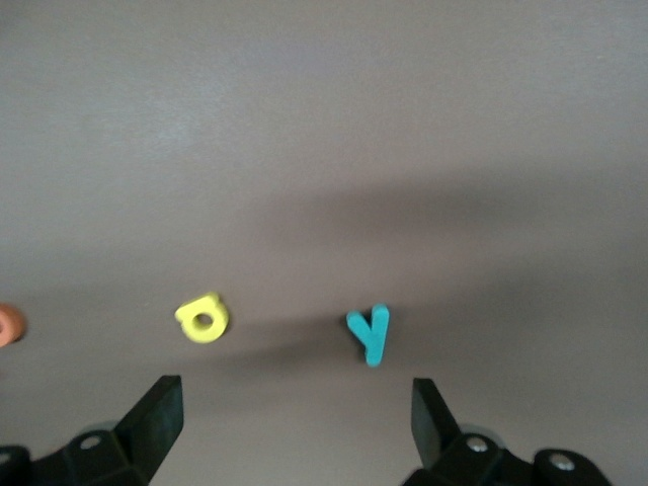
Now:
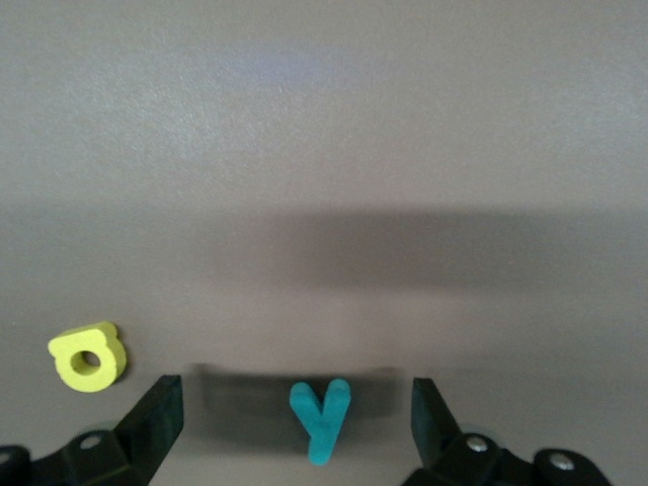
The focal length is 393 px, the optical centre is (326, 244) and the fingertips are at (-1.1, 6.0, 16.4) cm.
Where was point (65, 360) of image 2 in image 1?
[188, 323]
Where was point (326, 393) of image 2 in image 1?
[371, 315]
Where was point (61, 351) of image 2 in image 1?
[184, 317]
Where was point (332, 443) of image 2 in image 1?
[382, 348]
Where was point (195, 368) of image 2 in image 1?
[278, 313]
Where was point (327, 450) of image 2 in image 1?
[379, 353]
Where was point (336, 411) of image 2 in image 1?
[381, 326]
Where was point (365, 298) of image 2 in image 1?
[388, 245]
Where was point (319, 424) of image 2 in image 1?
[370, 337]
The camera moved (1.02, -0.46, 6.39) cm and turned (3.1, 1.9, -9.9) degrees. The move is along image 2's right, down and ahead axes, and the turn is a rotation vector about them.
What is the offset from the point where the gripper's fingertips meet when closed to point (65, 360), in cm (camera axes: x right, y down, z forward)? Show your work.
Match in image 1: (188, 323)
Lens distortion: small
Corrected for the turn = (188, 323) rotated by (-3.1, -1.9, 9.9) degrees = (158, 320)
Parallax in x = 158 - 65 = 93 px
Pixels from centre = 158 - 326 = -168 px
Depth = (focal length × move right - pixels from centre × move ahead) / parallax = (393 × 1.02 - (-168) × 6.39) / 93 = (400.86 - (-1073.52)) / 93 = 1474.38 / 93 = 15.9 cm
Right of the camera = (x - centre x) × depth / focal length = (65 - 326) × 15.9 / 393 = -10.6 cm
Down from the camera = (y - centre y) × depth / focal length = (360 - 244) × 15.9 / 393 = 4.7 cm
From the fingertips = (right, down, depth) - fingertips = (-10.6, 4.7, 15.9) - (-1.1, 6.0, 16.4) = (-9.5, -1.3, -0.5) cm
If I closed now, would that point be between the fingertips? no
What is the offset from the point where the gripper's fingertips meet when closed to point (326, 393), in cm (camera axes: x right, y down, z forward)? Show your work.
Match in image 1: (371, 315)
Lens distortion: small
Corrected for the turn = (371, 315) rotated by (-3.1, -1.9, 9.9) degrees = (344, 343)
Parallax in y = 343 - 393 = -50 px
Pixels from centre = 343 - 244 = 99 px
Depth = (focal length × move down - pixels from centre × move ahead) / parallax = (393 × (-0.46) - 99 × 6.39) / (-50) = (-180.78 - 632.61) / (-50) = -813.39 / (-50) = 16.3 cm
Right of the camera = (x - centre x) × depth / focal length = (326 - 326) × 16.3 / 393 = 0.0 cm
Down from the camera = (y - centre y) × depth / focal length = (393 - 244) × 16.3 / 393 = 6.2 cm
From the fingertips = (right, down, depth) - fingertips = (0.0, 6.2, 16.3) - (-1.1, 6.0, 16.4) = (1.1, 0.2, -0.1) cm
If I closed now, would that point be between the fingertips? yes
